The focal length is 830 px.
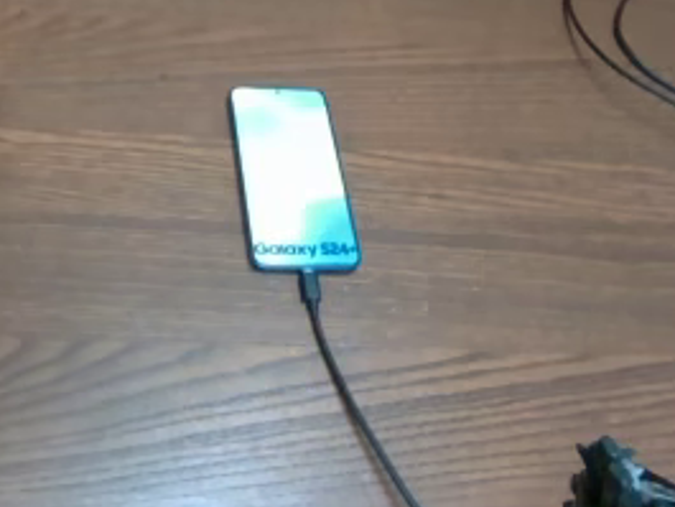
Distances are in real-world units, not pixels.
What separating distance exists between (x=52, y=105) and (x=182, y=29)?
0.441ft

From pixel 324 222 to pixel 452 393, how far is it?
13.7cm

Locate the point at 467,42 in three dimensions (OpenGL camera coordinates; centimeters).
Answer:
(10.9, 18.3, -73.4)

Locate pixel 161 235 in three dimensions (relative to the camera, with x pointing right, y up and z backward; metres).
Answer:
(-0.117, 0.012, -0.540)

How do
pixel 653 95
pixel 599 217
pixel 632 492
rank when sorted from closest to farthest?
pixel 632 492 → pixel 599 217 → pixel 653 95

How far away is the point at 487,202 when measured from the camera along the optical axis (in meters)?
0.64

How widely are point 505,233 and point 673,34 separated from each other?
1.082ft

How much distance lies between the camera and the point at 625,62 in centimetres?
77.6

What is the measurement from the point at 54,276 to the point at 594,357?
35.9 centimetres

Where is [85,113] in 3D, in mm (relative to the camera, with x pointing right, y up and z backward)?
(-182, 101, -575)

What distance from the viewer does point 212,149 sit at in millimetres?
591

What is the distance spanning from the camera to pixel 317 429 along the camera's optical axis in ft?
1.65

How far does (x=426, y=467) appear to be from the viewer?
1.681ft

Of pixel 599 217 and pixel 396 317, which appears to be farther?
pixel 599 217

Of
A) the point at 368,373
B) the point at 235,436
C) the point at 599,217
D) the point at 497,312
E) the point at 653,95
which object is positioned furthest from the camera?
the point at 653,95

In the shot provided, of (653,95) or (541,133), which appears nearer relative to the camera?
(541,133)

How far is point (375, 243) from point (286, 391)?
0.13 meters

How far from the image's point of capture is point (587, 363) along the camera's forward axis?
588 millimetres

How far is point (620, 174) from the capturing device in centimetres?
69.5

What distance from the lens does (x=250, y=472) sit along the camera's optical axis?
0.48m

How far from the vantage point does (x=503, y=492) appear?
51.9 cm

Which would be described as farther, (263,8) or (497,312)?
(263,8)

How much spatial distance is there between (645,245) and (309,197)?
0.26 metres
